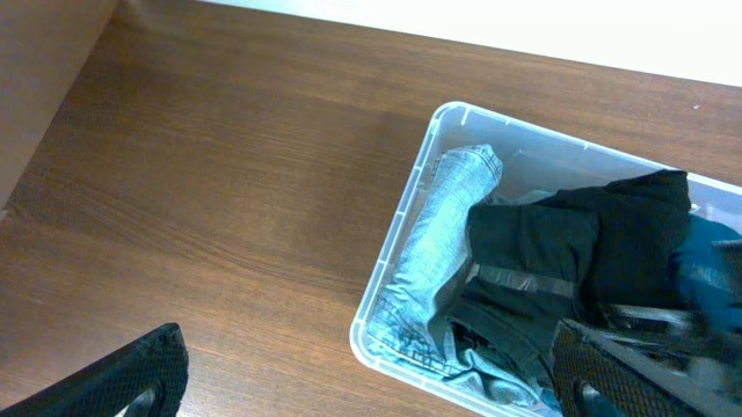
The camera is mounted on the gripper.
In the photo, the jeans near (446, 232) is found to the right of the gripper.
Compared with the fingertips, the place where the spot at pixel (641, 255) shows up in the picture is higher.
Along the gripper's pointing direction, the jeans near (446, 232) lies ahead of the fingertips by 249 millimeters.
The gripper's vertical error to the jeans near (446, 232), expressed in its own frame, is 109 millimeters down.
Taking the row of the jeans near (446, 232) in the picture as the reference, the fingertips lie below it.
